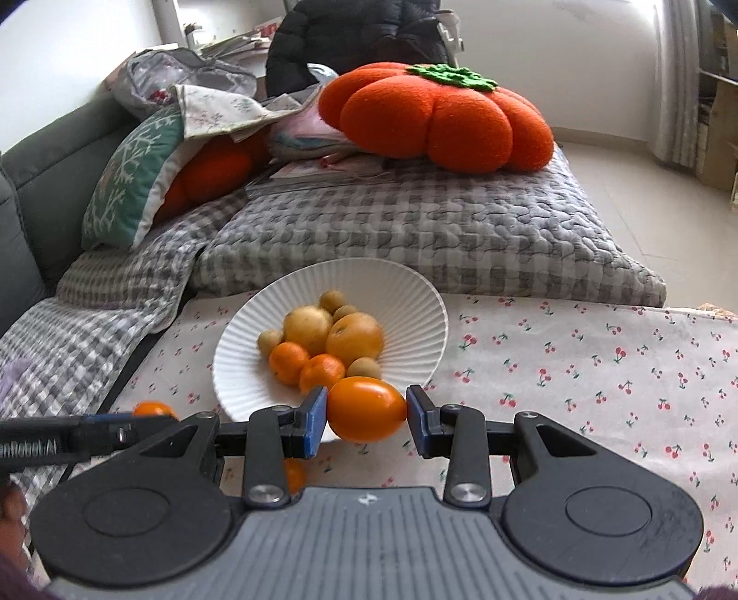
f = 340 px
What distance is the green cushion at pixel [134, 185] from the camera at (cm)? 43.8 centimeters
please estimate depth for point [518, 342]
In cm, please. 29.1 centimeters
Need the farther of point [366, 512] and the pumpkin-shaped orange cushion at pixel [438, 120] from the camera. the pumpkin-shaped orange cushion at pixel [438, 120]
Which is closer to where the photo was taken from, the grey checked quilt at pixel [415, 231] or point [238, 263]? the grey checked quilt at pixel [415, 231]
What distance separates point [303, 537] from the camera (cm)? 4.6 centimeters
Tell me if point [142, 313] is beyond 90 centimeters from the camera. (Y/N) N
